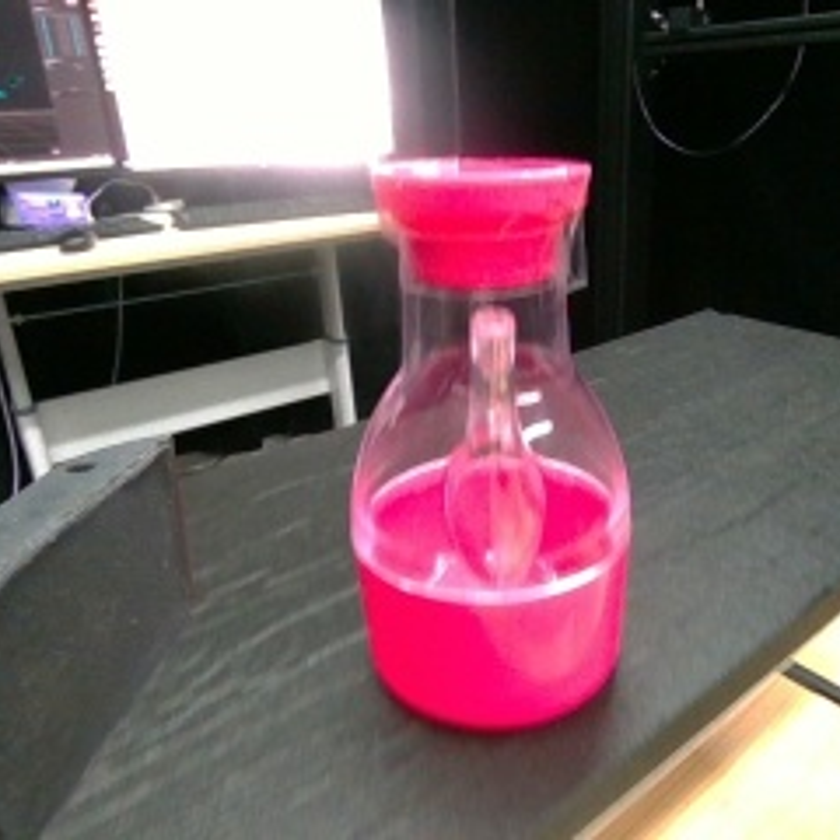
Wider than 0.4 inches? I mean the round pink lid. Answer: yes
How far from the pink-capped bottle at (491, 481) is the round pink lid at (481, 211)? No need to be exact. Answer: 2 inches
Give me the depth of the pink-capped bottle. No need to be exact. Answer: 6 inches
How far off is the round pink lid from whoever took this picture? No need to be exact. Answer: 5 inches
